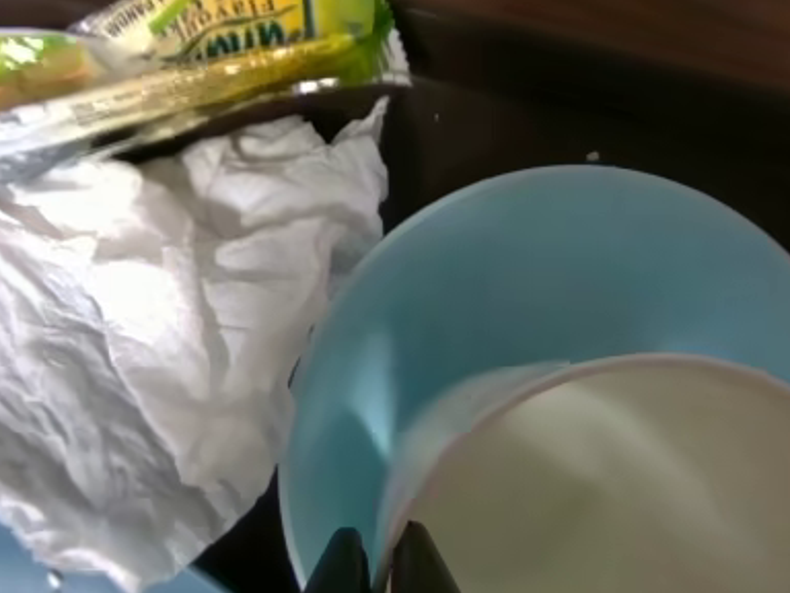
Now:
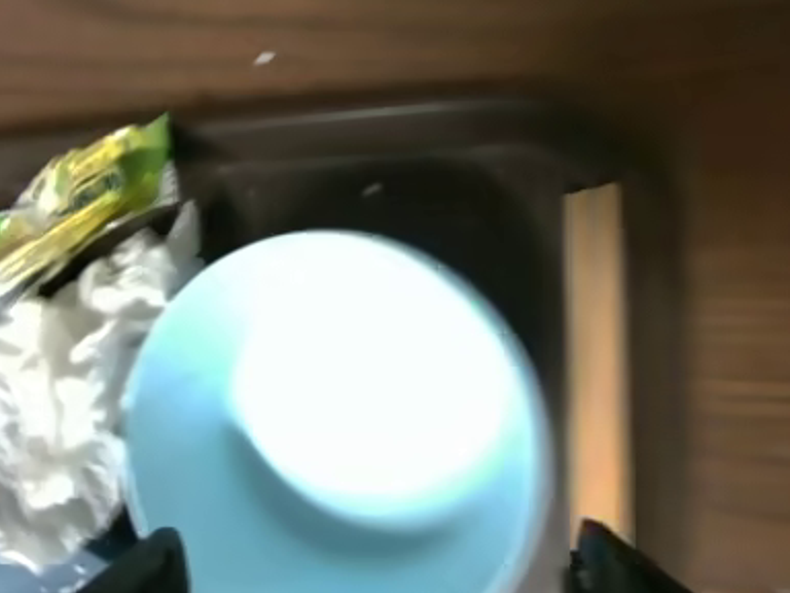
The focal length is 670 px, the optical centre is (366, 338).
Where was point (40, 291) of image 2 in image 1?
[119, 156]
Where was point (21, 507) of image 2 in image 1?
[70, 477]
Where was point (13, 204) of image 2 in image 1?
[70, 27]
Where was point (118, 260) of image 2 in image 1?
[252, 147]
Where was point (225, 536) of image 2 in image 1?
hidden
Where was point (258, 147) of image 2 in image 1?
[456, 63]
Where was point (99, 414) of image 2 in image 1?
[271, 353]
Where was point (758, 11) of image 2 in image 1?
out of view
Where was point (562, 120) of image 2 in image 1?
out of view
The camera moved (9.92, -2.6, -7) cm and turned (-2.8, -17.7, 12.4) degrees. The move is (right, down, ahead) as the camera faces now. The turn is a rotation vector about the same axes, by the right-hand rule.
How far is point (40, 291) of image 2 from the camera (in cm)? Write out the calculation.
Same point in image 1: (119, 156)
Lens distortion: small
Corrected for the turn = (119, 156) rotated by (2.8, 17.7, -12.4) degrees = (299, 167)
Disparity in x = 299 - 40 = 259 px
Pixels from centre = 299 - 366 = -67 px
Depth = (focal length * move right - pixels from centre * move ahead) / disparity = (670 * 9.92 - (-67) * (-7)) / 259 = (6646.4 - 469) / 259 = 6177.4 / 259 = 23.9 cm
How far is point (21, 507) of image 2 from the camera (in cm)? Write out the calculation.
Same point in image 1: (70, 477)
Lens distortion: small
Corrected for the turn = (70, 477) rotated by (2.8, 17.7, -12.4) degrees = (324, 468)
Disparity in x = 324 - 21 = 303 px
Pixels from centre = 324 - 366 = -42 px
Depth = (focal length * move right - pixels from centre * move ahead) / disparity = (670 * 9.92 - (-42) * (-7)) / 303 = (6646.4 - 294) / 303 = 6352.4 / 303 = 21.0 cm
